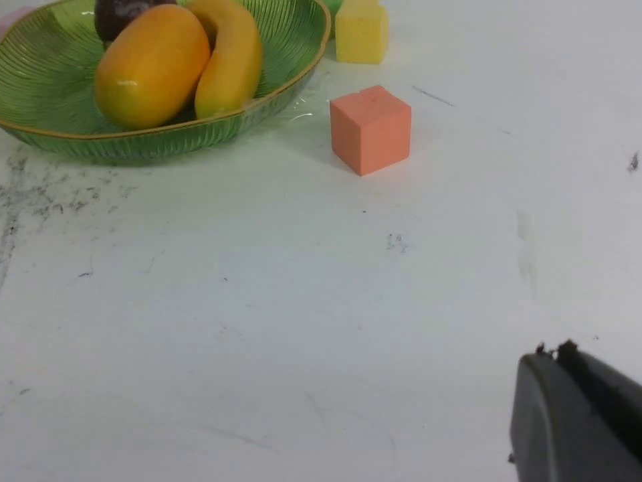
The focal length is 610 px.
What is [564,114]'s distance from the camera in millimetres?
395

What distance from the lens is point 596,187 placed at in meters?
0.340

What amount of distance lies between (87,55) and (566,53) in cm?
37.0

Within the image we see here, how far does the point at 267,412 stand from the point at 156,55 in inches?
9.32

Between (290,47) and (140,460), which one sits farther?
(290,47)

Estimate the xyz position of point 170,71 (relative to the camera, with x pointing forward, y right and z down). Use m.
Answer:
(0.379, -0.094, -0.105)

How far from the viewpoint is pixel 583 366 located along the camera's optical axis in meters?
0.095

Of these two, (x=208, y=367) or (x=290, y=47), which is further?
(x=290, y=47)

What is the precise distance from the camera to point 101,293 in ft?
1.002

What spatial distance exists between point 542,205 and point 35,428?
0.270m

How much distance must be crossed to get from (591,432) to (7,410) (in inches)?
9.80

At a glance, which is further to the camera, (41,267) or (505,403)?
(41,267)

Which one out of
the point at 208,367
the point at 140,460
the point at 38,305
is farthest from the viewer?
the point at 38,305

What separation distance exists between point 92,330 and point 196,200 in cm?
10.2

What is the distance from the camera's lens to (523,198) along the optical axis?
1.110 ft

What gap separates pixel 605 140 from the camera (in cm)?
37.2

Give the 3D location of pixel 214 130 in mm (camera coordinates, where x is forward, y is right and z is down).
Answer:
(361, -63, -65)

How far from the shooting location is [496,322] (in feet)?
0.904

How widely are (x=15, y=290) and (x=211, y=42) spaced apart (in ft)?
0.725

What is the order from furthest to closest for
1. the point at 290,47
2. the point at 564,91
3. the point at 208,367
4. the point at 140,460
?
the point at 290,47 → the point at 564,91 → the point at 208,367 → the point at 140,460

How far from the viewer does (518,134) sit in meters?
0.383

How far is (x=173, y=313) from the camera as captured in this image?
0.292 metres

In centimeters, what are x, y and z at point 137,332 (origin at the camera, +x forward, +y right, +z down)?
(28.5, -8.6, 4.3)
